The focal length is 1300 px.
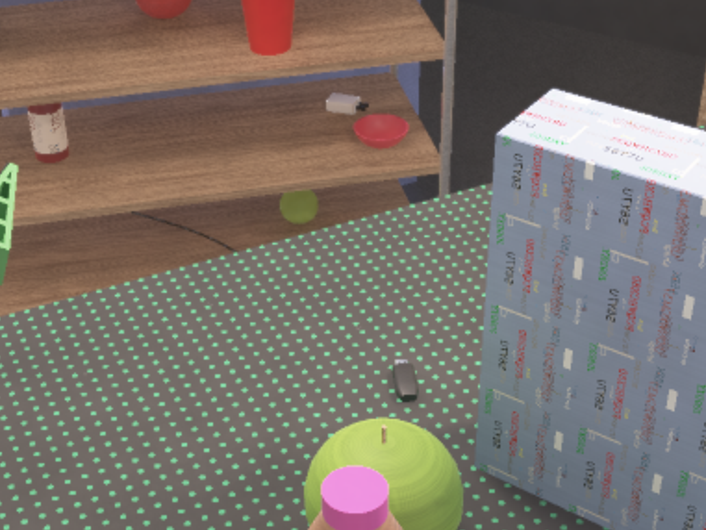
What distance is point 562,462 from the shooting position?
0.70m

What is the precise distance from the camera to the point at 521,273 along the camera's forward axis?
65.2 cm

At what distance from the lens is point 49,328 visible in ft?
2.80

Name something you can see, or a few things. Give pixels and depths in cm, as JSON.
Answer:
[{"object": "box", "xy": [664, 327], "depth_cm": 61.7}, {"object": "plug", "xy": [404, 380], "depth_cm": 79.6}]

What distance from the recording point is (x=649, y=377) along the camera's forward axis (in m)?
0.64

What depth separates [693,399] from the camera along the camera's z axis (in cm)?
62.7

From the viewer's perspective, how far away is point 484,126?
269.1 cm

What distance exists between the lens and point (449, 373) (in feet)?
2.67

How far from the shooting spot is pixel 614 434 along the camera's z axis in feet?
2.19

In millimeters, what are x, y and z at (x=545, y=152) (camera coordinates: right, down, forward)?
(89, -52, 609)

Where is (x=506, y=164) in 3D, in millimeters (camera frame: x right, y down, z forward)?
(73, -48, 625)
